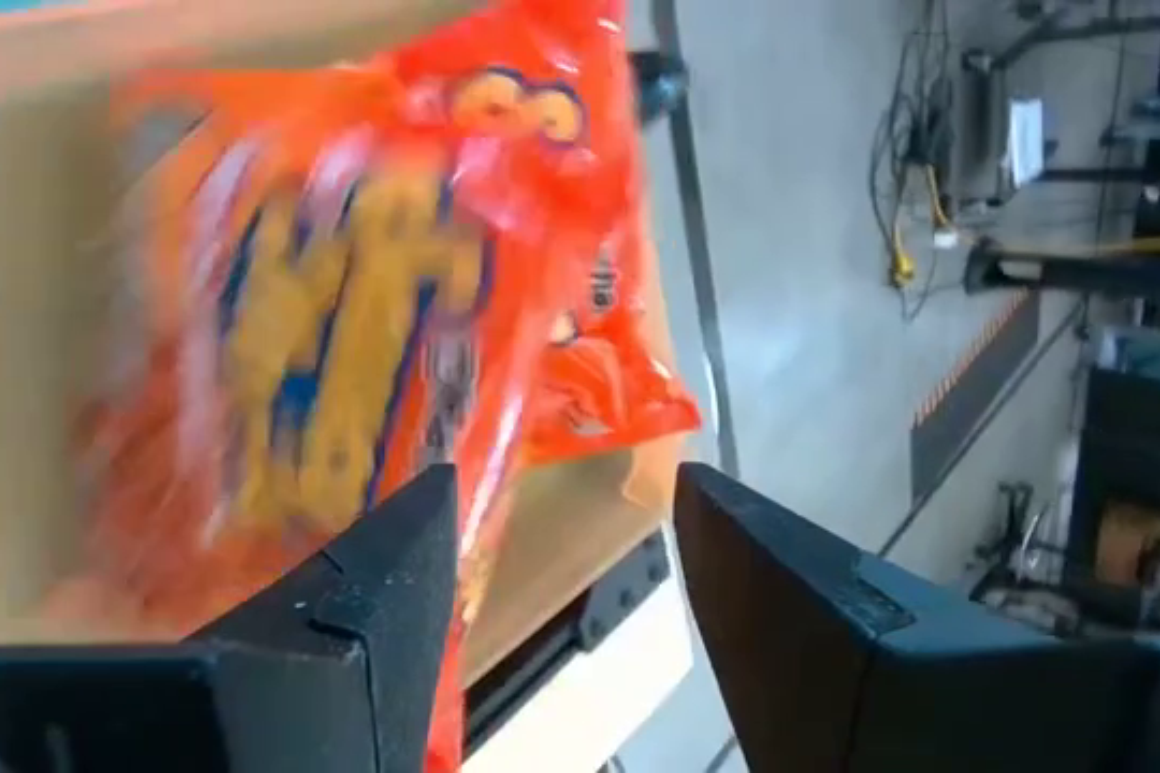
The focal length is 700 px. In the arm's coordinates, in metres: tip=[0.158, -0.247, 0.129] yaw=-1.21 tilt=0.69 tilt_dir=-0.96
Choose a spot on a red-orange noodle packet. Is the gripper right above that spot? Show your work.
Red-orange noodle packet: at (372, 256)
Going straight down, the gripper lands at: (293, 379)
Error right in the picture: about 0.007 m
Error up in the picture: about 0.037 m
Picture right, in the arm's axes = (cos(yaw), sin(yaw)) = (cos(-1.21), sin(-1.21)) = (0.353, -0.936)
Picture up, in the arm's axes = (-sin(yaw), cos(yaw)) = (0.936, 0.353)
Move = error right * picture right + error up * picture up = 0.007 * (0.353, -0.936) + 0.037 * (0.936, 0.353) = (0.037, 0.007) m
Goal = tip + move = (0.158, -0.247) + (0.037, 0.007) = (0.195, -0.240) m
Distance to move = sqrt(0.037^2 + 0.007^2) = 0.038 m
Lined up (within 0.02 m)? 0.038 >= 0.02, so no
